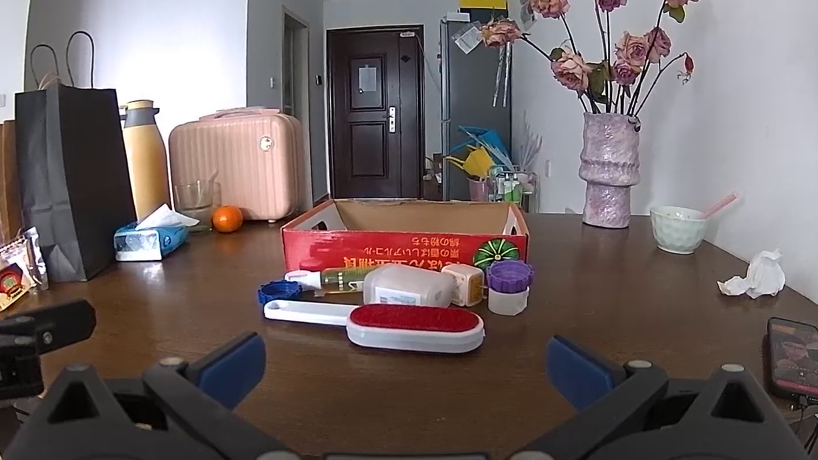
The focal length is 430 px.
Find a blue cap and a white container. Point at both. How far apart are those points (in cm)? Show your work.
Blue cap: pixel (275, 290), depth ≈ 50.4 cm
White container: pixel (394, 282), depth ≈ 46.7 cm
Gap in the image plane ≈ 14.7 cm
Depth gap = 50.4 - 46.7 = 3.7 cm
Straight-line distance = sqrt(gap in the image plane^2 + depth gap^2) = sqrt(14.7^2 + 3.7^2) = 15.2 cm
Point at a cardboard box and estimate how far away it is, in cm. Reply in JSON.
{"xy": [433, 235], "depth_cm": 54.4}
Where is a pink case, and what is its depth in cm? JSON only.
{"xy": [253, 147], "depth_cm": 86.2}
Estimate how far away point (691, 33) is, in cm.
71.8
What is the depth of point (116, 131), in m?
0.693
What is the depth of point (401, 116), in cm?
506.8
